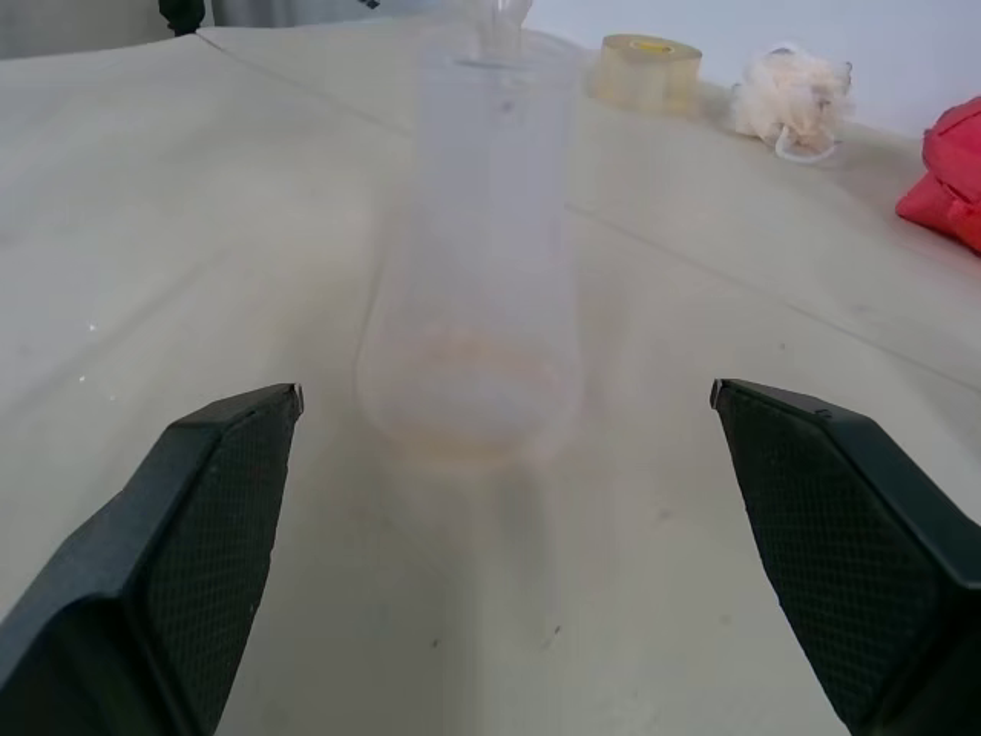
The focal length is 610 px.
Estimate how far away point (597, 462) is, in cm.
22.9
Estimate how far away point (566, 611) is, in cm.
18.1
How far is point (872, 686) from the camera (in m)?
0.065
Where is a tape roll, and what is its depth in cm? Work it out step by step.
Pixel: (646, 72)
Opposite edges: (597, 66), (696, 82)
Size in pixels = √((696 - 597)² + (82 - 66)²) = 100 px
Real size ≈ 9.7 cm
Depth = focal length × real size / size in pixels = 610 × 9.7 / 100 = 59.2 cm
